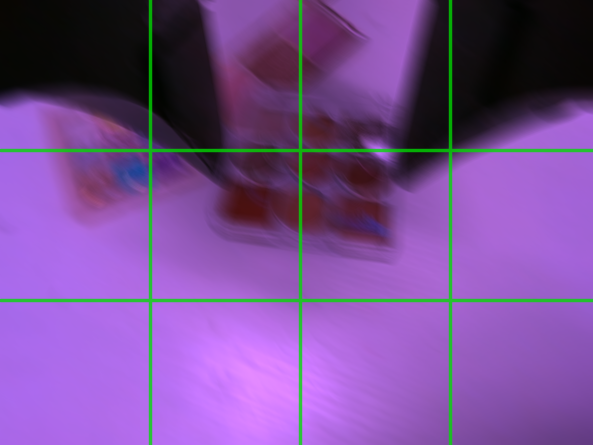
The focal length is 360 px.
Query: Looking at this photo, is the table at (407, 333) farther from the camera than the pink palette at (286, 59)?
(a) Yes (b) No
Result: (b) No
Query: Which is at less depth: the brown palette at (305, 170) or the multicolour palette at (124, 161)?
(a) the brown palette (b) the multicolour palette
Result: (a) the brown palette
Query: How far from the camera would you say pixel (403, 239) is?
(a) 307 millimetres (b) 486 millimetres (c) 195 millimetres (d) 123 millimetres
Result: (c) 195 millimetres
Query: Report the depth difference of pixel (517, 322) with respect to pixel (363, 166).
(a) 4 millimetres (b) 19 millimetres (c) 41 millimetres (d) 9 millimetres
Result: (c) 41 millimetres
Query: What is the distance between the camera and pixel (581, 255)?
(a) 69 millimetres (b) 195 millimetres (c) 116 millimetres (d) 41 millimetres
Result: (b) 195 millimetres
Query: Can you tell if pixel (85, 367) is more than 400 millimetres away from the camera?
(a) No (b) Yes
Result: (a) No
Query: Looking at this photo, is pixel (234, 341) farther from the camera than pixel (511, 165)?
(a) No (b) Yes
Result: (a) No
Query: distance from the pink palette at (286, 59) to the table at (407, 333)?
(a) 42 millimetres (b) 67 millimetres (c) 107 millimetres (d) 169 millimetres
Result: (d) 169 millimetres
